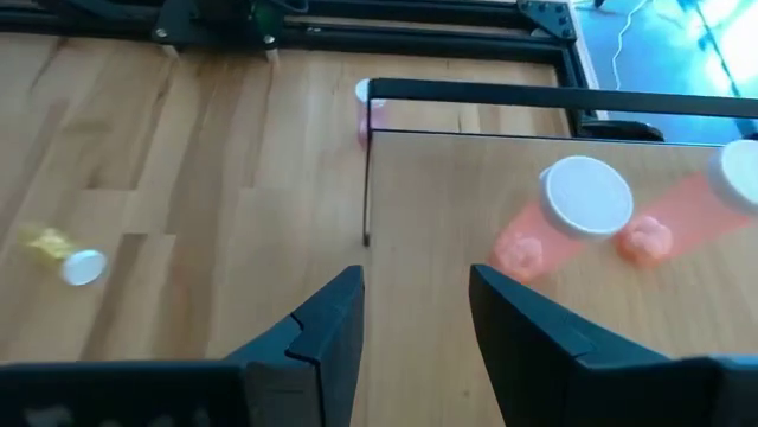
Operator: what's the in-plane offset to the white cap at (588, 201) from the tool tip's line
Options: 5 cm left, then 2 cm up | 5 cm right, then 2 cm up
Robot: 5 cm right, then 2 cm up
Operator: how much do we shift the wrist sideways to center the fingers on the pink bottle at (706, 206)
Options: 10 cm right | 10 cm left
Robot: 10 cm right
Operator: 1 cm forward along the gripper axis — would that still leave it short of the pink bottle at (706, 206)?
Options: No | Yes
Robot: Yes
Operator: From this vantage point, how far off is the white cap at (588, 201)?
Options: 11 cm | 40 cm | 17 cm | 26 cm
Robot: 11 cm
